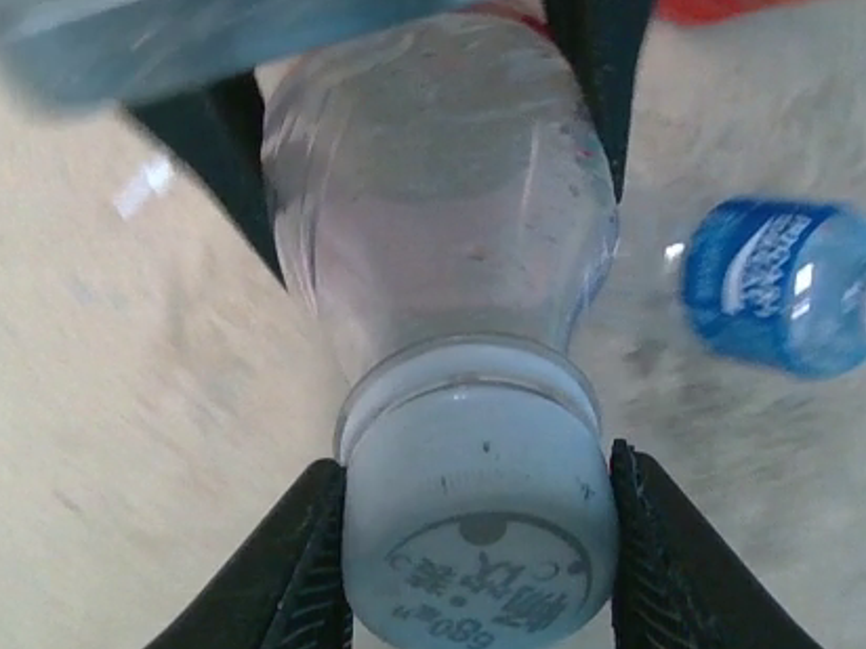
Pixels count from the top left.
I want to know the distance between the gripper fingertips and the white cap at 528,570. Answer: Around 30 mm
